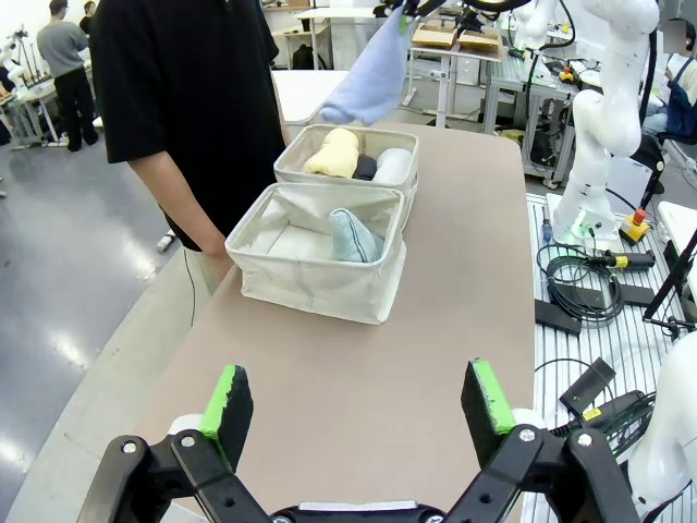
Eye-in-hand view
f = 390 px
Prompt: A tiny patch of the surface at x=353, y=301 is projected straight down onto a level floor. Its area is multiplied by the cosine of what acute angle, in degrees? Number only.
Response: 89

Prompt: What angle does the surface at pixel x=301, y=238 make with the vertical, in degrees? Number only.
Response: 90

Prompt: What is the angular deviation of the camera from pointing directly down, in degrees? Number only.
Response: 46

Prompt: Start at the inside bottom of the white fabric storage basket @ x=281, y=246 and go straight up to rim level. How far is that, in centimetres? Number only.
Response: 12.4

